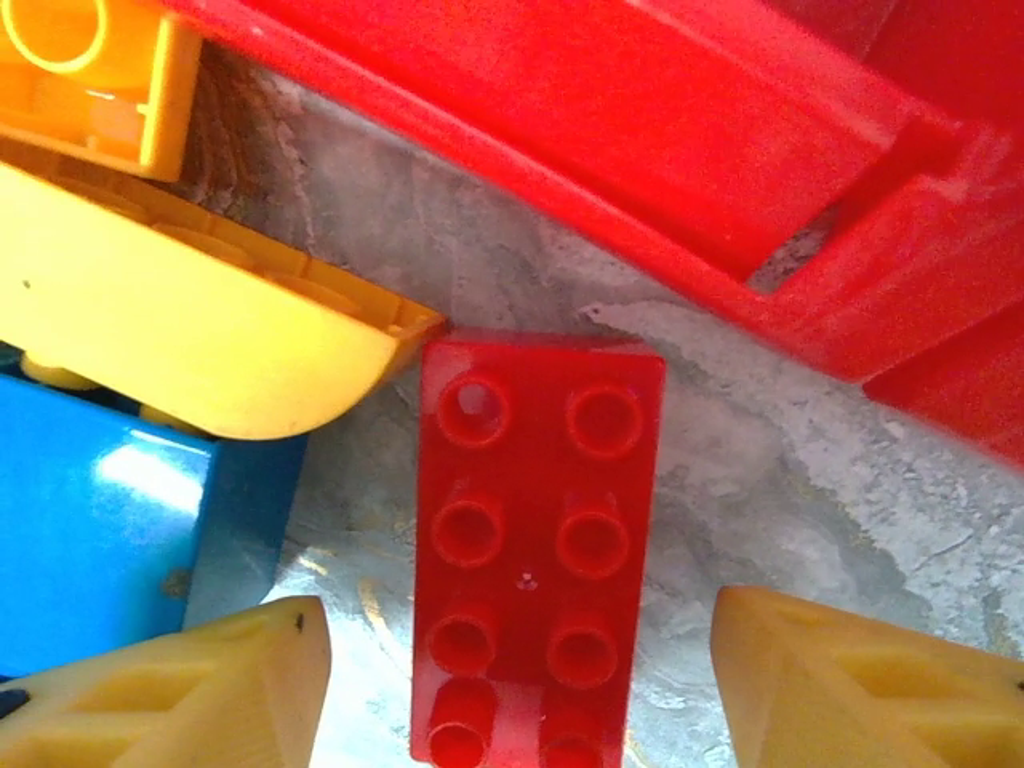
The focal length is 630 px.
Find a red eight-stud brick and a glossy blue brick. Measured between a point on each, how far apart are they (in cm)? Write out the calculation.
Red eight-stud brick: at (536, 528), depth ≈ 8.3 cm
Glossy blue brick: at (103, 528), depth ≈ 7.4 cm
Offset across the image ≈ 5.2 cm
Depth offset = 8.3 − 7.4 = 0.9 cm
Total distance = √(offset across the image² + depth offset²) = √(5.2² + 0.9²) = 5.3 cm
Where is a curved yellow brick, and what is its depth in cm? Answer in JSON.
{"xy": [175, 336], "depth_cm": 7.0}
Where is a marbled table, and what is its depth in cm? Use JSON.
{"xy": [784, 466], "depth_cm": 10.0}
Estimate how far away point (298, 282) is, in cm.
9.1
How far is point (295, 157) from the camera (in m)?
0.096
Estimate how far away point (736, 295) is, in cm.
6.3
